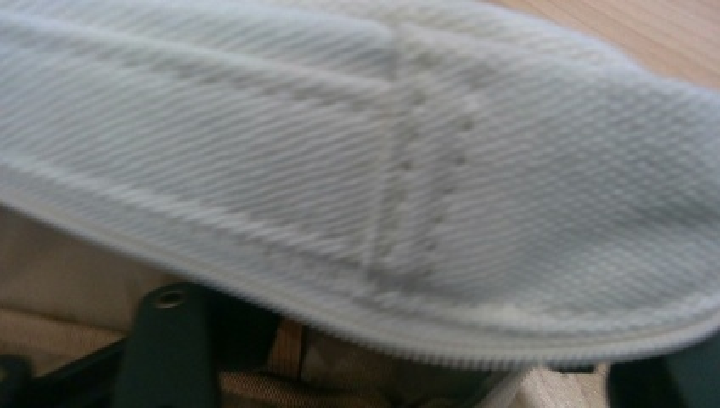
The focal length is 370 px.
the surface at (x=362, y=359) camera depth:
9.3 cm
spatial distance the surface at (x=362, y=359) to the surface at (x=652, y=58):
17.9 cm
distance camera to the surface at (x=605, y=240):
5.2 cm
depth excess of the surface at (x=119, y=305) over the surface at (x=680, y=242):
4.9 cm
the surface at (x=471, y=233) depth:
5.2 cm
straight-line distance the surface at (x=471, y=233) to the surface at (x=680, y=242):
2.9 cm
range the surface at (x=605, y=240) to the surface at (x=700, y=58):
17.2 cm
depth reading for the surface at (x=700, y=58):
16.1 cm
